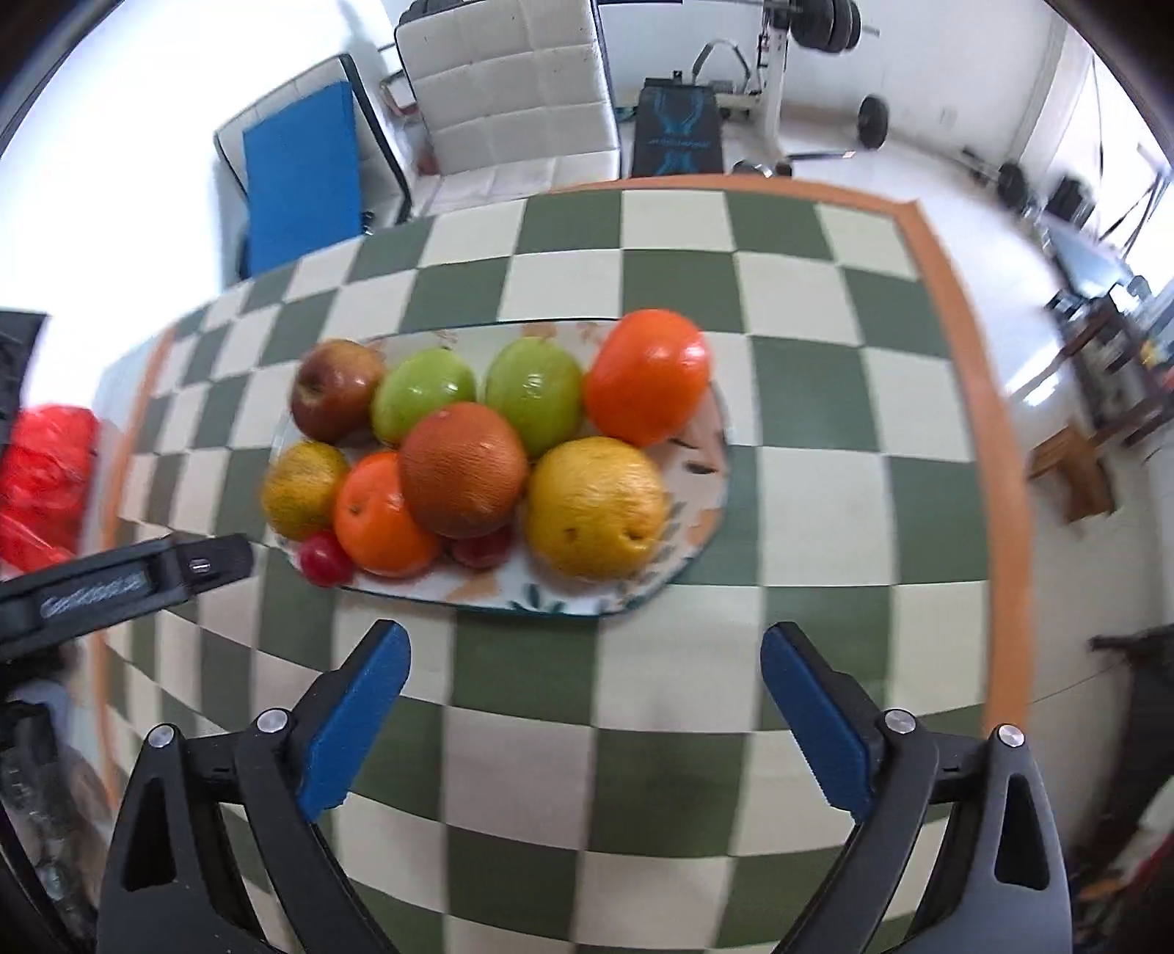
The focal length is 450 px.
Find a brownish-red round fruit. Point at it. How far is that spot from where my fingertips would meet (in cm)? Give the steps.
Where the fingertips would meet: at (587, 622), depth ≈ 12.9 cm
Brownish-red round fruit: at (463, 470), depth ≈ 16.2 cm
Forward = object depth − fingertip depth = 16.2 − 12.9 = 3.3 cm
Right of the fingertips ≈ -4.5 cm
Down from the fingertips ≈ -4.6 cm
Straight-line distance = √(forward² + right² + down²) = √(3.3² + (-4.5)² + (-4.6)²) = 7.2 cm
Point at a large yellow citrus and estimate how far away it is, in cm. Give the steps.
Position in the image: (595, 507)
Edges: (526, 496), (669, 523)
Span in pixels = √((669 − 526)² + (523 − 496)²) = 146 px
Real span ≈ 5.8 cm
Depth = focal length × real span / span in pixels = 450 × 5.8 / 146 = 17.9 cm
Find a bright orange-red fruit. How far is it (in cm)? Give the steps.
Position in the image: (650, 375)
Edges: (597, 352), (699, 403)
Span in pixels = √((699 − 597)² + (403 − 352)²) = 114 px
Real span ≈ 4.8 cm
Depth = focal length × real span / span in pixels = 450 × 4.8 / 114 = 18.9 cm
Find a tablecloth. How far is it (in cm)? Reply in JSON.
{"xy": [808, 514], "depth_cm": 21.7}
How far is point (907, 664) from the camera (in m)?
0.19
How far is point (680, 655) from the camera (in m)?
0.21
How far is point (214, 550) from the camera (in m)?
0.12
